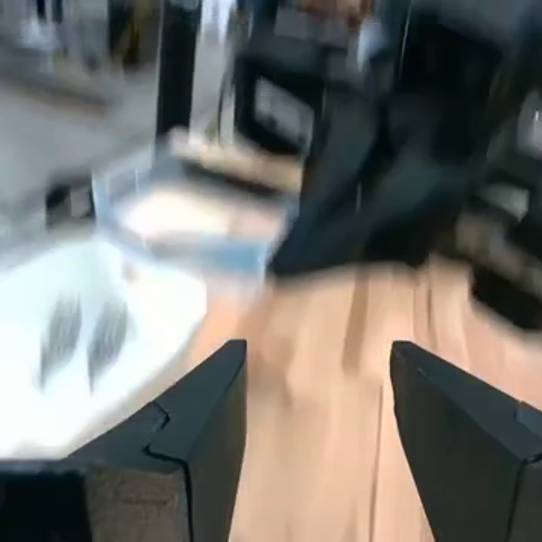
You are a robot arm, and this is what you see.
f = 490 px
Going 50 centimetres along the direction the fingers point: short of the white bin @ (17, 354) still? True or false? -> False.
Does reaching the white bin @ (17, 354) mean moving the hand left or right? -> Left.
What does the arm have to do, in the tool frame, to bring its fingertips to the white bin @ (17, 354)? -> Left 21.7 centimetres, down 13.5 centimetres, forward 24.2 centimetres.
